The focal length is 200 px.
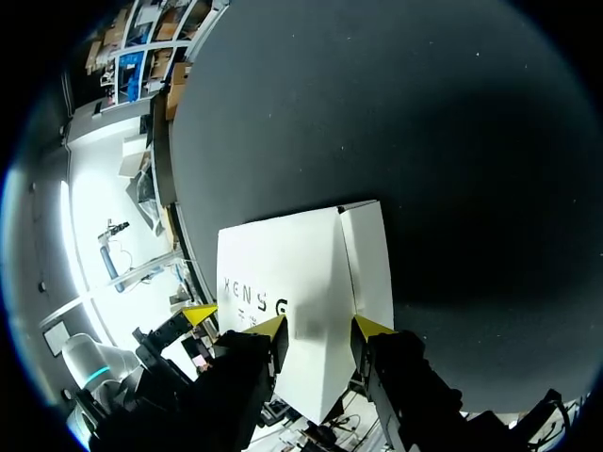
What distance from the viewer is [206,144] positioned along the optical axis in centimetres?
29.4

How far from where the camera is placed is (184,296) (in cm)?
146.4

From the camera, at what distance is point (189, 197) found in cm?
47.9

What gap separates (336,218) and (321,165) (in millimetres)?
59

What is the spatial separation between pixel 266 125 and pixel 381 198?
0.453 feet

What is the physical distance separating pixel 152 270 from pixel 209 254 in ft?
4.07

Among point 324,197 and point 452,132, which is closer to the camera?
point 452,132

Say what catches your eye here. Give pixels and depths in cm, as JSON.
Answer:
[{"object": "box", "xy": [284, 265], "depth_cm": 13.7}]

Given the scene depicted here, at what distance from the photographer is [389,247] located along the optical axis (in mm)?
128

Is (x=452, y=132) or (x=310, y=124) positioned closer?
(x=452, y=132)

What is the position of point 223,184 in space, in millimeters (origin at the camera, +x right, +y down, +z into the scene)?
(-143, -88, 276)

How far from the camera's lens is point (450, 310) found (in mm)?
106

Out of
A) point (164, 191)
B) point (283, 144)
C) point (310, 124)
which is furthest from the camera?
point (164, 191)

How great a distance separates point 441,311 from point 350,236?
85mm

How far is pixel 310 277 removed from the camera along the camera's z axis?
0.12 meters

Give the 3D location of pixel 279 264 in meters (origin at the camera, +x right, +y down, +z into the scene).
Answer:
(-0.026, 0.017, 0.140)

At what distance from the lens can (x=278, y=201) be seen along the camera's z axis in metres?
0.19

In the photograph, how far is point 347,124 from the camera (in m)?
0.12
